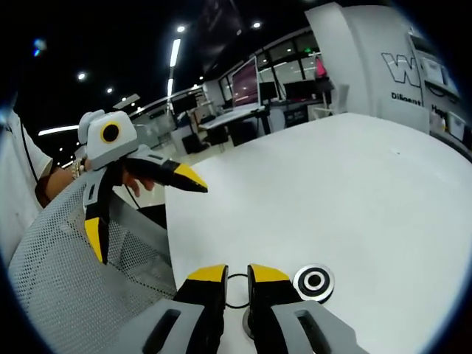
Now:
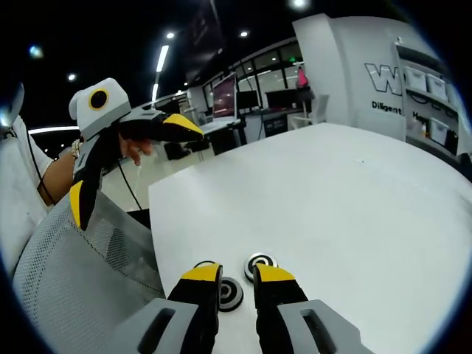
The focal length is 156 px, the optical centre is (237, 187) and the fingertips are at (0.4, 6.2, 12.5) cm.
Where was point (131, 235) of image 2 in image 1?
[143, 237]
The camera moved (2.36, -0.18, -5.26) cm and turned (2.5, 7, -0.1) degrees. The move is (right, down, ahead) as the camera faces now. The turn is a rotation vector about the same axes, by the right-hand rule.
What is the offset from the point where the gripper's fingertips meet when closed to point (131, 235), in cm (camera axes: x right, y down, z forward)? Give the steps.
Match in image 1: (143, 237)
Lens distortion: too large to triangulate
Depth by eye ≈ 26.2 cm
Right of the camera ≈ -22.3 cm
Down from the camera ≈ 10.2 cm
From the fingertips = (right, down, depth) − fingertips = (-22.3, 10.2, 26.2) − (0.4, 6.2, 12.5) = (-22.7, 4.0, 13.7) cm
Between the fingers? no
